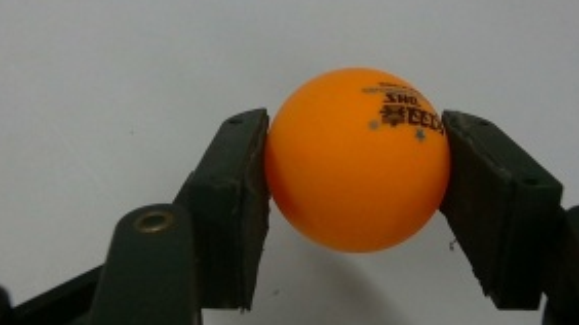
### From this photo, how wide is the orange ball near [356, 149], in cm? A rough figure will do. Spell it out.
Three centimetres

